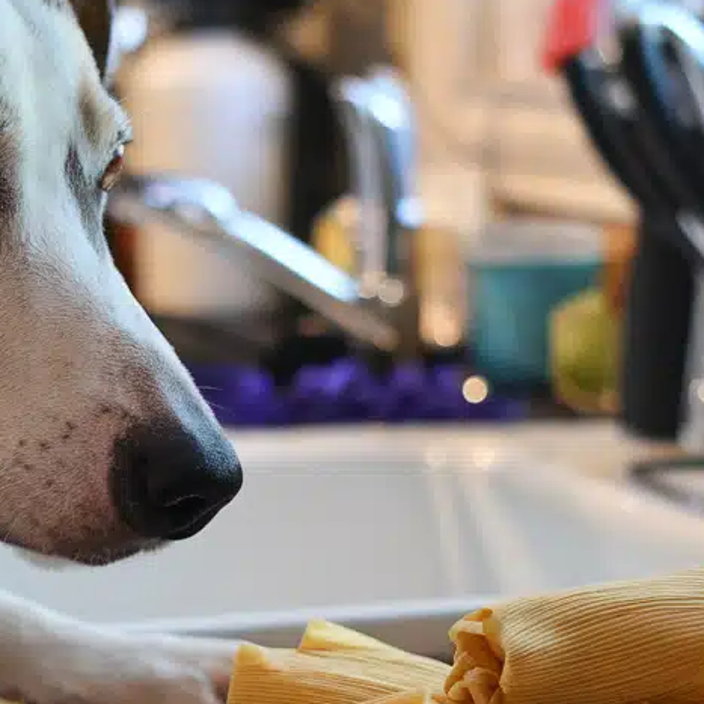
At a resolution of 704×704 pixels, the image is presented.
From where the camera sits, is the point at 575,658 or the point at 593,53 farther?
the point at 593,53

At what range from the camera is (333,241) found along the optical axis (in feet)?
7.25

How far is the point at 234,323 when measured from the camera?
218cm

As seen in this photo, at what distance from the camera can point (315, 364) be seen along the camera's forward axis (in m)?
1.97

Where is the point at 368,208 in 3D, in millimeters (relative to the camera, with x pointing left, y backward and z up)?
(-16, -1930, 136)

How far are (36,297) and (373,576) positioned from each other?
27.9 inches

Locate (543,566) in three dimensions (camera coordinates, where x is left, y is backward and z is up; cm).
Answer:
(-14, -150, -16)

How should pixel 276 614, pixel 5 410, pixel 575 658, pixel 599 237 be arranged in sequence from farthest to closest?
pixel 599 237
pixel 276 614
pixel 5 410
pixel 575 658

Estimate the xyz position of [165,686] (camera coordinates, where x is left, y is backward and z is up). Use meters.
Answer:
(0.09, -0.99, -0.17)

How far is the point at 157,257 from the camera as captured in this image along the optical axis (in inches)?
90.2

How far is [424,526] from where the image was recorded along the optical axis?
1.62m

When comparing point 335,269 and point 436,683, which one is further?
point 335,269

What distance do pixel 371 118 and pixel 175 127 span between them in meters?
0.64

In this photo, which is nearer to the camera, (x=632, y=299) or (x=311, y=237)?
(x=632, y=299)

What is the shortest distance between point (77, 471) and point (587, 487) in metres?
0.67

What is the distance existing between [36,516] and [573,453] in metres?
0.78

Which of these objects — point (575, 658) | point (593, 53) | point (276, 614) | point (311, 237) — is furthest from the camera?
point (311, 237)

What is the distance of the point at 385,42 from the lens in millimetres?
2518

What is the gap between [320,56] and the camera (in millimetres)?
2620

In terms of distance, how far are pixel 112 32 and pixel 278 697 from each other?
0.57 metres

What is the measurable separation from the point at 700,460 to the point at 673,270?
0.54 feet

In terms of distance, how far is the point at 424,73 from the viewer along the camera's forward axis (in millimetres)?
2272

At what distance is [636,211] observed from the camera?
1.66m
